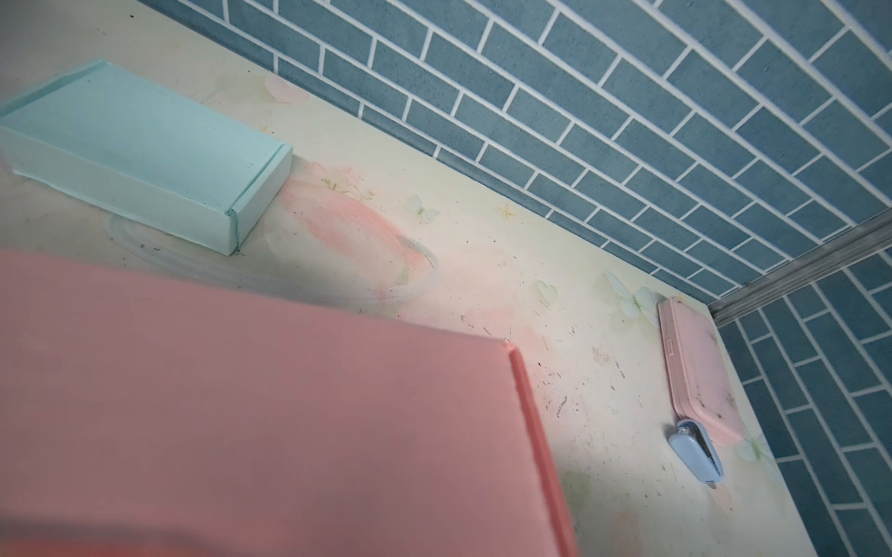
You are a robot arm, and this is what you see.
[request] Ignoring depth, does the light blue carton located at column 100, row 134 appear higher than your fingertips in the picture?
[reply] Yes.
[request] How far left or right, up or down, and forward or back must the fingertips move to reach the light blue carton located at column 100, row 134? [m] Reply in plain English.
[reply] You'd move 0.258 m left, 0.080 m up and 0.198 m forward.
